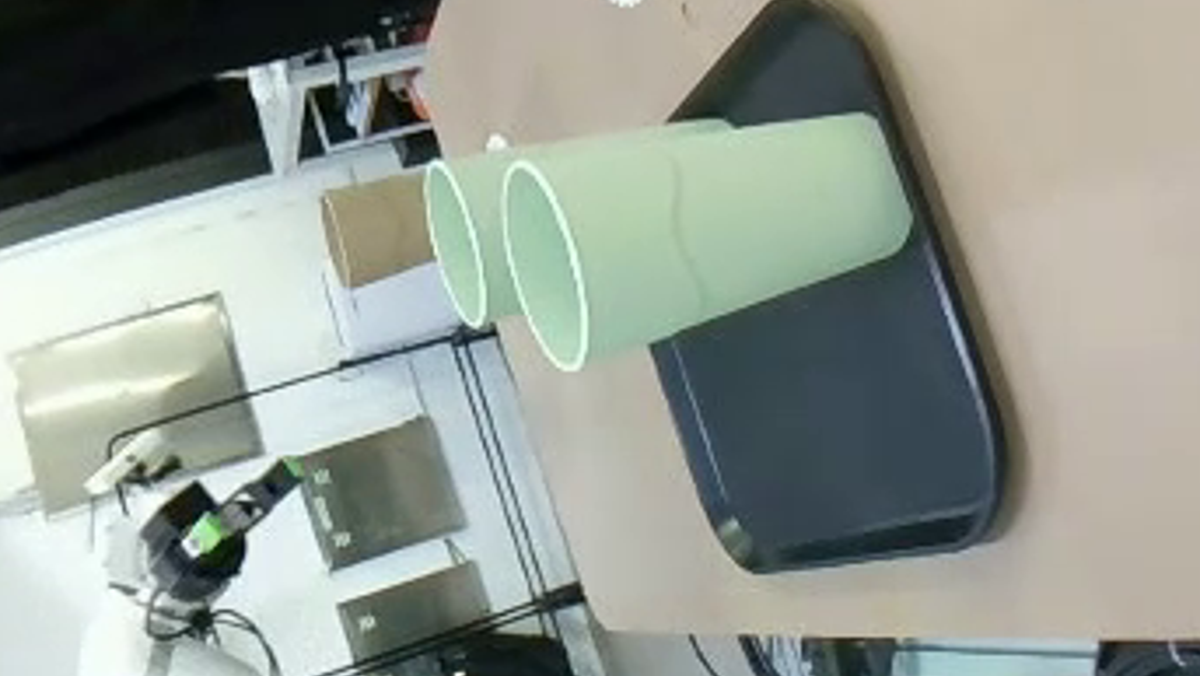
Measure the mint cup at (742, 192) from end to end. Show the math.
True size ≈ 16.7 cm
Endpoints: (513, 276), (882, 142)
Size in the image = √((882 - 513)² + (276 - 142)²) = 393 px
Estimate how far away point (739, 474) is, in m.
0.782
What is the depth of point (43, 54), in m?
2.083
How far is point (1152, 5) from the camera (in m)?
0.365
